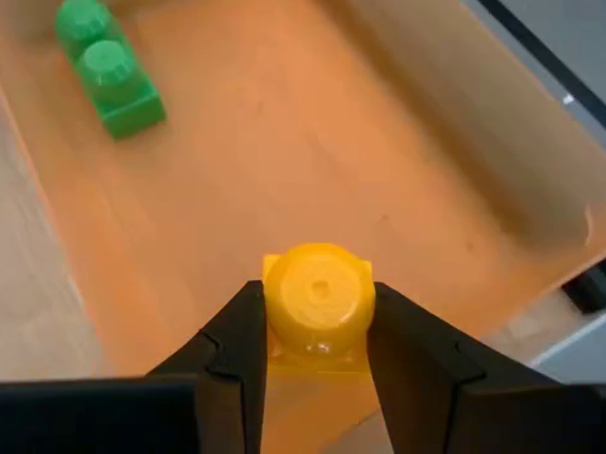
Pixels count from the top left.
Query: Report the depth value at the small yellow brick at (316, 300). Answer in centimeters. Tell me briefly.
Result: 8.9 cm, roughly.
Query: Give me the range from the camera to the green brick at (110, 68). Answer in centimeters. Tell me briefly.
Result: The depth is 18.1 cm.
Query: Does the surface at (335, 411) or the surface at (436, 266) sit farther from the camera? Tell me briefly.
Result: That's the surface at (436, 266).
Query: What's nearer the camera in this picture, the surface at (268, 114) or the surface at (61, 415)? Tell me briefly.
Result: The surface at (61, 415) is closer to the camera.
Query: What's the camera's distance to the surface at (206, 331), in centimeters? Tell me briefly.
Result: It's roughly 7.4 cm from the lens.
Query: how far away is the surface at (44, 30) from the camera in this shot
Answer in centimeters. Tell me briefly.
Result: Estimated at 22.3 cm.
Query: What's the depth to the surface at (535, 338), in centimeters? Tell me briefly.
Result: About 19.1 cm from the camera.
